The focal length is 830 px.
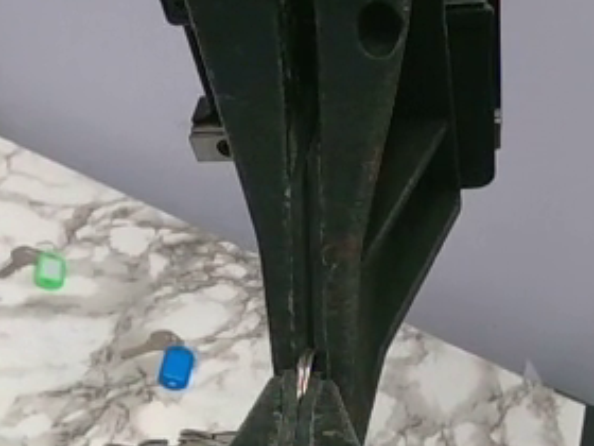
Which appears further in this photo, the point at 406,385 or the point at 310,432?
the point at 406,385

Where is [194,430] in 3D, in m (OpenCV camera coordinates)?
(-0.070, 0.142, 0.563)

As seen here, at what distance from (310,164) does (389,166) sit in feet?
0.092

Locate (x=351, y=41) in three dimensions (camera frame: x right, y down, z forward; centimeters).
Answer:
(1.0, -3.2, 15.2)

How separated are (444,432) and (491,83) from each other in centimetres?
49.7

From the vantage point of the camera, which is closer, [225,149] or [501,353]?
[225,149]

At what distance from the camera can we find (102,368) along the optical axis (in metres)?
0.596

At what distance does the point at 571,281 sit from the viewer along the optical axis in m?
0.760

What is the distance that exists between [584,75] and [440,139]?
0.564 m

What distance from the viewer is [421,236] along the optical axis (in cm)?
19.5

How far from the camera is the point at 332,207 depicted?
153mm

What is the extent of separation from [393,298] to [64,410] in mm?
416

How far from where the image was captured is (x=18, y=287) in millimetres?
652

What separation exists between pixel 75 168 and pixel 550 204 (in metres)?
0.498

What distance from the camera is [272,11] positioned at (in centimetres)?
15.4

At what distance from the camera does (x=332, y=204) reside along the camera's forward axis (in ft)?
0.503

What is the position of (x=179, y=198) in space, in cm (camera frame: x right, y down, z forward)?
(-12.1, -2.4, 87.9)

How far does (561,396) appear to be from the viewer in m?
0.735

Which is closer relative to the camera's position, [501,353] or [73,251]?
[73,251]

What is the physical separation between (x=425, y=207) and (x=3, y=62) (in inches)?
31.38

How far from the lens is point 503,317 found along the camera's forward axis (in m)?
0.795

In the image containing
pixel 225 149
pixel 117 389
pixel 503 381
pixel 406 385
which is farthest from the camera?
pixel 503 381

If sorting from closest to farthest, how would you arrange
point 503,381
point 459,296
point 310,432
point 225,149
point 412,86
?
1. point 310,432
2. point 412,86
3. point 225,149
4. point 503,381
5. point 459,296
